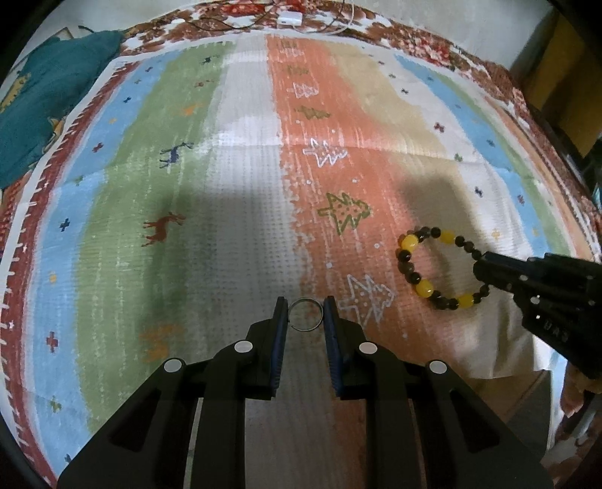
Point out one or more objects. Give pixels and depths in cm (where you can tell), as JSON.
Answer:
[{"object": "teal cloth", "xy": [49, 109]}, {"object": "thin metal ring", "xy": [305, 315]}, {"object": "striped cloth", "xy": [241, 210], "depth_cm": 16.3}]

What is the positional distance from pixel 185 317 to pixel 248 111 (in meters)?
0.210

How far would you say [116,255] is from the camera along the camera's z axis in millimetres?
133

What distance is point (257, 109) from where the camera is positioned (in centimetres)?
21.7

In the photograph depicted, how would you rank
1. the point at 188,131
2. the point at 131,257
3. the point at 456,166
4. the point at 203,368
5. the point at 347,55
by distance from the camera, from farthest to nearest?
1. the point at 347,55
2. the point at 456,166
3. the point at 188,131
4. the point at 131,257
5. the point at 203,368

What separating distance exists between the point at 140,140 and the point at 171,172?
8.1cm

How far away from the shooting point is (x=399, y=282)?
159 mm

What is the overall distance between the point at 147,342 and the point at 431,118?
1.386ft

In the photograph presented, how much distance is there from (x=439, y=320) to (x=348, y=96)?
0.287 metres

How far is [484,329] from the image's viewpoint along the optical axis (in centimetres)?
15.1

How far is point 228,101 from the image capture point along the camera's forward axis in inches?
8.65

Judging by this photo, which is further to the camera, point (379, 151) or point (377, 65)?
point (377, 65)

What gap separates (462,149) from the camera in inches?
9.93

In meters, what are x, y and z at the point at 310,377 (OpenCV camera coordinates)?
(0.003, 0.077, 0.123)

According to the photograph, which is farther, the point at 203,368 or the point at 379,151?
the point at 379,151

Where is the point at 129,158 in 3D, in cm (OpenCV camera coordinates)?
(-17.8, -9.1, 17.1)

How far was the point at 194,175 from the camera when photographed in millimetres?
171

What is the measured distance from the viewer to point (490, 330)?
151 millimetres
